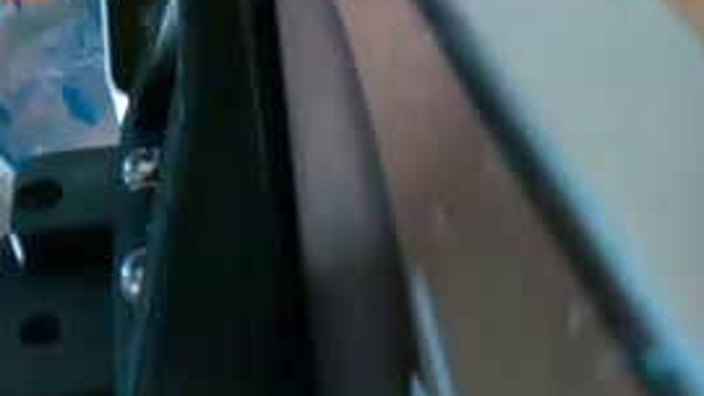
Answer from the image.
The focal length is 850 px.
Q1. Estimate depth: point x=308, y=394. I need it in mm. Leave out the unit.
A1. 113

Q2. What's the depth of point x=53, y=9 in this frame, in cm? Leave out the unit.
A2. 88.4

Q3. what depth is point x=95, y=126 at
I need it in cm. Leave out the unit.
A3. 88.1

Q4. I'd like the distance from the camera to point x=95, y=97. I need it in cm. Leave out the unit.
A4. 87.8

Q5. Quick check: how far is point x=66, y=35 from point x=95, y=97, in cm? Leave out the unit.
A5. 7.3

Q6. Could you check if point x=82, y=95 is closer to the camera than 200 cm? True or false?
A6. True.

